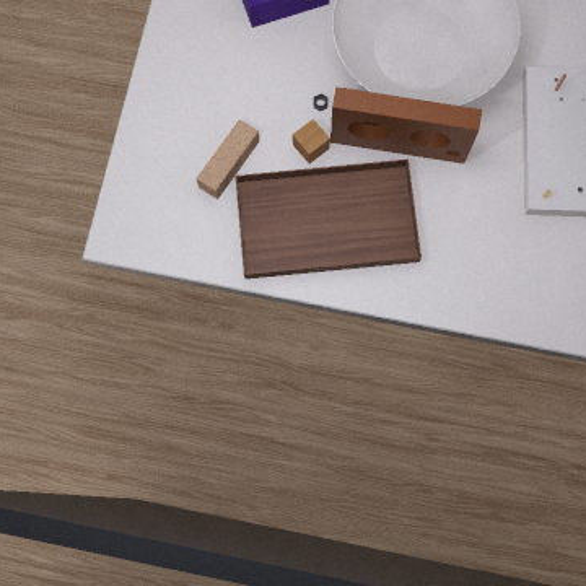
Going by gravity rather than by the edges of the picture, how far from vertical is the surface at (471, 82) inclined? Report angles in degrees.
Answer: 46
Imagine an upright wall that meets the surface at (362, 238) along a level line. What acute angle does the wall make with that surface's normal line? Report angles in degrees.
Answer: 0
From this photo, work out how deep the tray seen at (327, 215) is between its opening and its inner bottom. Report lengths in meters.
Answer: 0.021
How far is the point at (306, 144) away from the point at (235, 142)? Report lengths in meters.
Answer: 0.093
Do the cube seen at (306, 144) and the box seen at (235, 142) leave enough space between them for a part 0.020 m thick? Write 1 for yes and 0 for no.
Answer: 1
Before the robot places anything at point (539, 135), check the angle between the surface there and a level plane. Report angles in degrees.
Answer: 0
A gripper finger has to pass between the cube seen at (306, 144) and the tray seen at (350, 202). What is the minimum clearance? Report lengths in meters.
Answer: 0.015
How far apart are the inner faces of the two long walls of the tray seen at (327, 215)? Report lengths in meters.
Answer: 0.130
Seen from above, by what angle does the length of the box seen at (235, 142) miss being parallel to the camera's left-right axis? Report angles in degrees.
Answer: 56
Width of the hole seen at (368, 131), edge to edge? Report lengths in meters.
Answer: 0.055
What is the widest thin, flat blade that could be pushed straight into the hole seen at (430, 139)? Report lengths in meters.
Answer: 0.050
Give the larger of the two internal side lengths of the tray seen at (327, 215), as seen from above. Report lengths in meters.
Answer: 0.222
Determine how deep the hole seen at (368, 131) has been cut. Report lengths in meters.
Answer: 0.022
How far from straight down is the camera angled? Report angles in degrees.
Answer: 14
